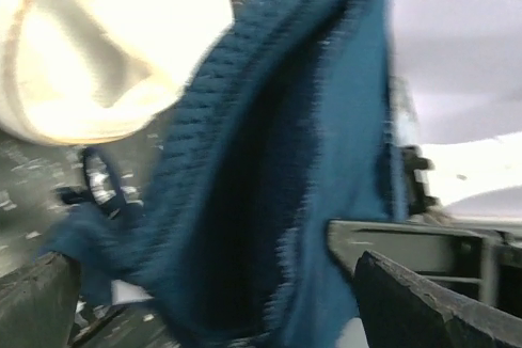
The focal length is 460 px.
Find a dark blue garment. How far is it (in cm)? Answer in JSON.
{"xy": [280, 159], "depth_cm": 13.7}
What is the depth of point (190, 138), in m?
0.128
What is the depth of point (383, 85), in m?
0.176
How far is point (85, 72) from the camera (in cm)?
40.1
